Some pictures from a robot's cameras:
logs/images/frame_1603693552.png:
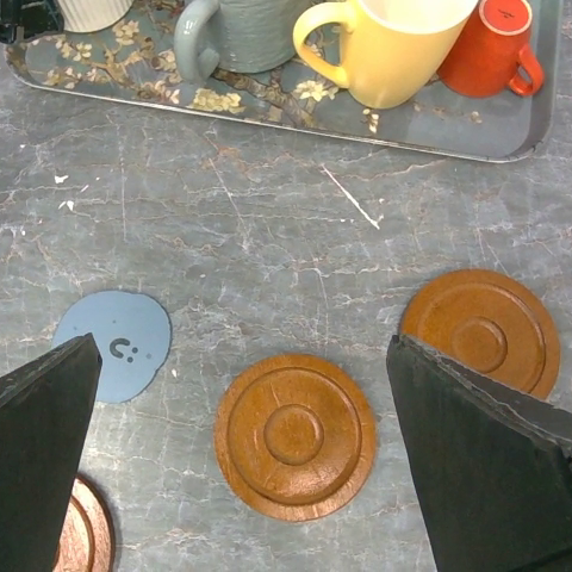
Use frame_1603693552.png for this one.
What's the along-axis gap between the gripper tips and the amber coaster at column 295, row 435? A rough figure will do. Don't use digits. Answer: Six centimetres
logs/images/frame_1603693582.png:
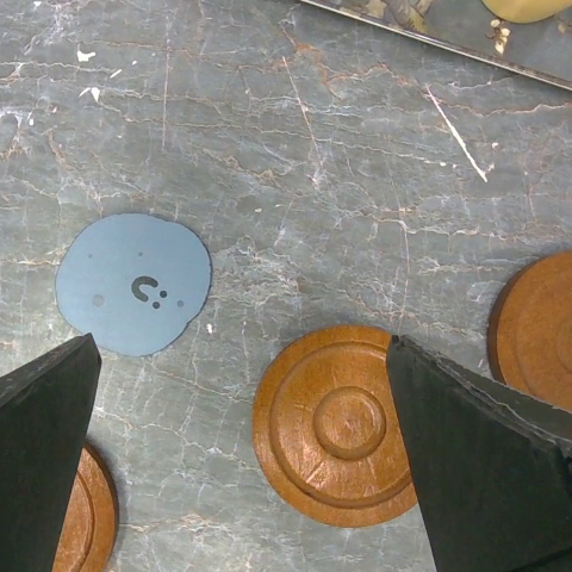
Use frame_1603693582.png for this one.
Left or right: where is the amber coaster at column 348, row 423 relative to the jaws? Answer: Right
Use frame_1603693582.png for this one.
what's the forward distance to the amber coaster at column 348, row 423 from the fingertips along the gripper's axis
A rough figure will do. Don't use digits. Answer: Four centimetres
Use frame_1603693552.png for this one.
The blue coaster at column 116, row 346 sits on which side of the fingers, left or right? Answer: Left
